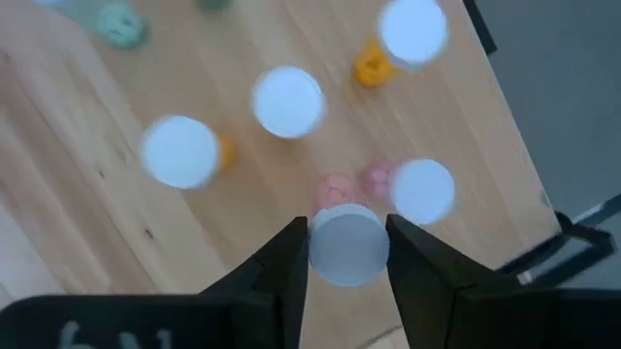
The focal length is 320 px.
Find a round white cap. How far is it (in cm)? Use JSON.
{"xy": [179, 141], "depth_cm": 11.4}
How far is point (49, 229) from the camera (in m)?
0.308
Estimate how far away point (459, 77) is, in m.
0.185
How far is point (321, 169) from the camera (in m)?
0.182
